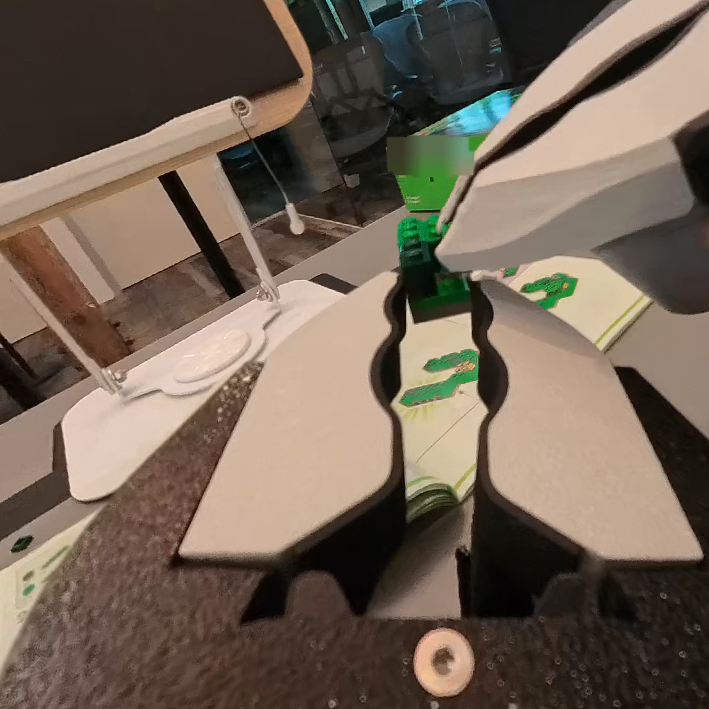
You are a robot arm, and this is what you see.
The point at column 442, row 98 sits 3.172 m from the camera.
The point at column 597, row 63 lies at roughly 0.095 m from the camera.
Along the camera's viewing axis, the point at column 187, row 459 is 0.083 m out.
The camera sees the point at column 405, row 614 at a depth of 0.189 m.
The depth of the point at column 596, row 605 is 0.058 m.
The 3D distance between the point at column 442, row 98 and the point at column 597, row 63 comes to 3.546 m.
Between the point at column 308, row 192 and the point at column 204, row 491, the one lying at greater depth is the point at column 308, row 192.
